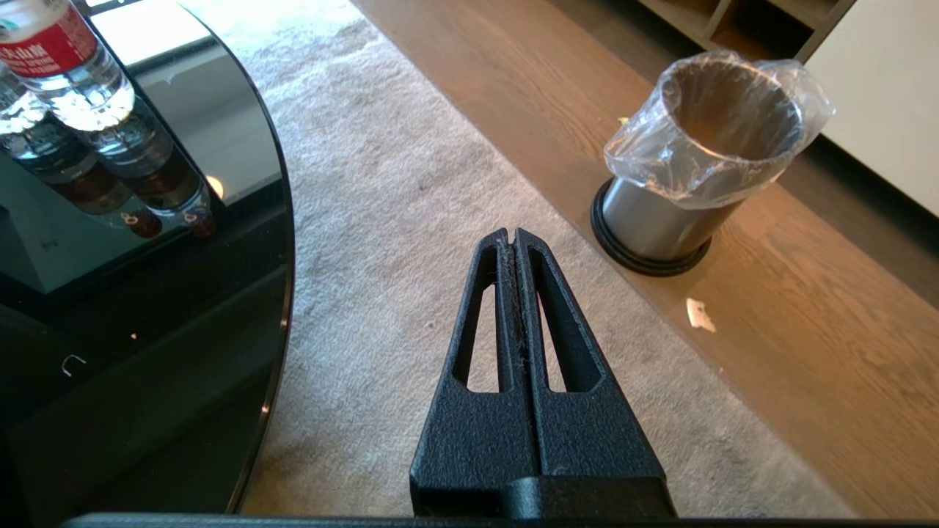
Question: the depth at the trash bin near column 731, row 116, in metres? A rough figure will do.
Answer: 0.72 m from the camera.

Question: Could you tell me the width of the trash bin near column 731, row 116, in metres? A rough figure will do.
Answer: Just about 0.18 m.

